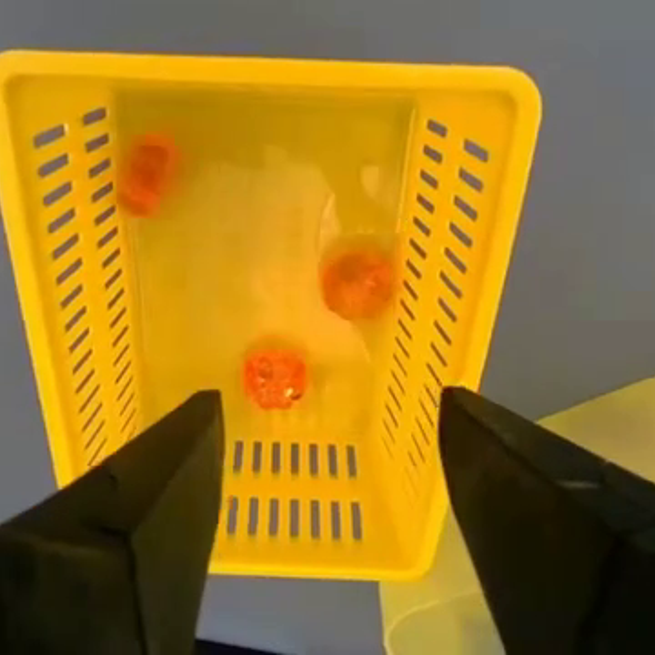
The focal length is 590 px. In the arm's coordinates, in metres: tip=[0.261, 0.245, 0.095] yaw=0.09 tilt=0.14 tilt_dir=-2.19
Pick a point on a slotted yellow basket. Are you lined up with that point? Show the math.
Slotted yellow basket: pixel (261, 290)
Going straight down, the gripper lands at: (334, 253)
Error right in the image ≈ -0.024 m
Error up in the image ≈ -0.014 m
Image right, in the arm's axes = (cos(yaw), sin(yaw)) = (cos(0.09), sin(0.09)) = (0.996, 0.090)
Image up, in the arm's axes = (-sin(yaw), cos(yaw)) = (-0.090, 0.996)
Move = error right · image right + error up · image up = -0.024 · (0.996, 0.090) + (-0.014) · (-0.090, 0.996) = (-0.023, -0.016) m
Target = tip + move = (0.261, 0.245) + (-0.023, -0.016) = (0.238, 0.229) m
Distance to move = √((-0.023)² + (-0.016)²) = 0.028 m
Lined up (within 0.02 m)? 0.028 ≥ 0.02, so no
